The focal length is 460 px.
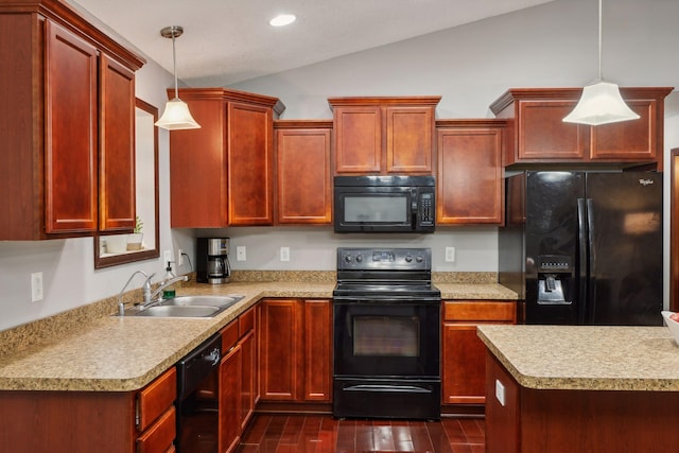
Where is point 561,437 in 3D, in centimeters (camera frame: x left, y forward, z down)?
(-74, 154, 70)

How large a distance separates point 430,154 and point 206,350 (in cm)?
208

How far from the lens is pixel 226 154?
10.3ft

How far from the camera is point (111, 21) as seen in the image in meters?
2.33

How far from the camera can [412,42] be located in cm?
368

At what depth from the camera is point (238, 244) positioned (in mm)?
3754

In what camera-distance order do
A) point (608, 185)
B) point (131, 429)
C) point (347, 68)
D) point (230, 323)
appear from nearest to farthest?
point (131, 429) < point (230, 323) < point (608, 185) < point (347, 68)

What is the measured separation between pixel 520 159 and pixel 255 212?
1874 millimetres

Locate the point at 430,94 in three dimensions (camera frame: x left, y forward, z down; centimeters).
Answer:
(-71, 365, -104)

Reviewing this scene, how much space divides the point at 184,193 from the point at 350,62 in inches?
65.8

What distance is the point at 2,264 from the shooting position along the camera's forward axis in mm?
1741

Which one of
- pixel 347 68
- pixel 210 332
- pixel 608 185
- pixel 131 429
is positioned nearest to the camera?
pixel 131 429

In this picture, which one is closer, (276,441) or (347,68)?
(276,441)

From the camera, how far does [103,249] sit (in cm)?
251

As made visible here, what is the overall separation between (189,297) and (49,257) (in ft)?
3.37

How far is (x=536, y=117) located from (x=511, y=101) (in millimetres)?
196

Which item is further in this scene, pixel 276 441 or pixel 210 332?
pixel 276 441

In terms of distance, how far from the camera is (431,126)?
131 inches

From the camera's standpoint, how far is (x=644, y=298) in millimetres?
2967

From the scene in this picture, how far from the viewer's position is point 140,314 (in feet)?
8.13

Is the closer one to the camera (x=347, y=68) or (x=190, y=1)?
(x=190, y=1)

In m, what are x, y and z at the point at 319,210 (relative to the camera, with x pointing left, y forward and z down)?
(0.15, 3.45, -0.12)

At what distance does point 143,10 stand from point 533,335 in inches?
91.4
